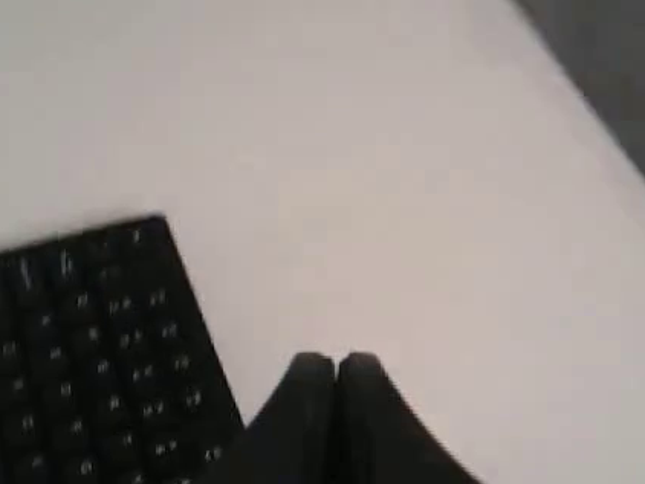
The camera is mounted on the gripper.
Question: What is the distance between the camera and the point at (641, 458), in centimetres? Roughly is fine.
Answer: 40 cm

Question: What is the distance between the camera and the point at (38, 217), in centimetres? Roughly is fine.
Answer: 40 cm

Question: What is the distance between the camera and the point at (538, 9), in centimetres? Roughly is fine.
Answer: 55 cm

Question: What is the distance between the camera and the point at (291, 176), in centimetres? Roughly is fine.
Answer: 45 cm

